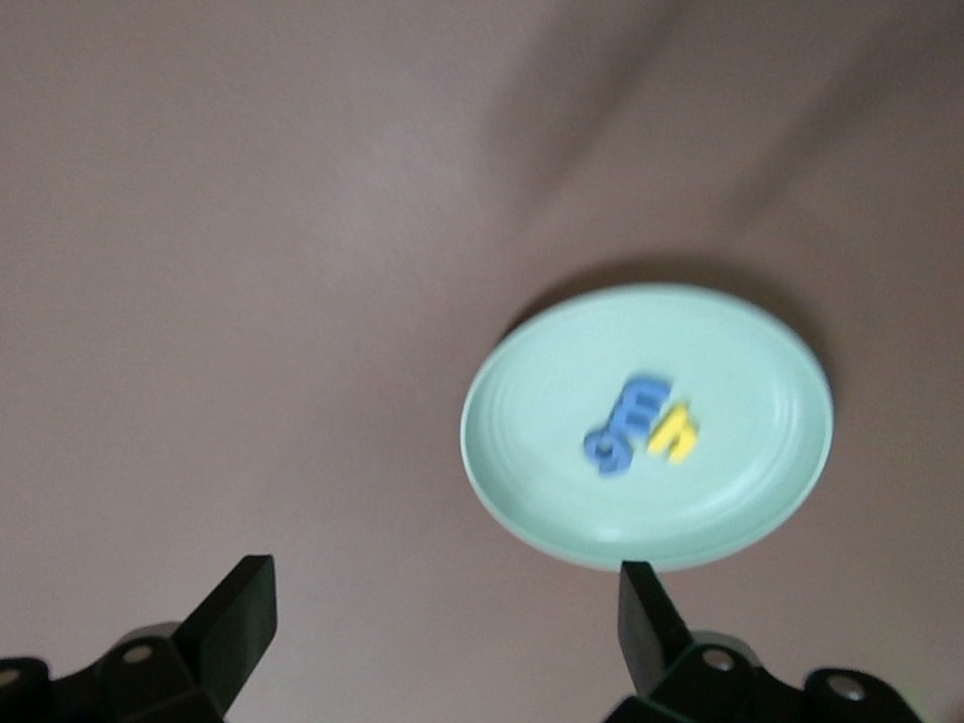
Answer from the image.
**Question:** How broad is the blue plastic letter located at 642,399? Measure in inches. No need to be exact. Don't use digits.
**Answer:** one inch

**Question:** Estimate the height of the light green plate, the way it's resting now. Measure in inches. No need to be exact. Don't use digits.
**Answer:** one inch

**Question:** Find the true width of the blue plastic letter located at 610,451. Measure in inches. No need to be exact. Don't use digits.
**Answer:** one inch

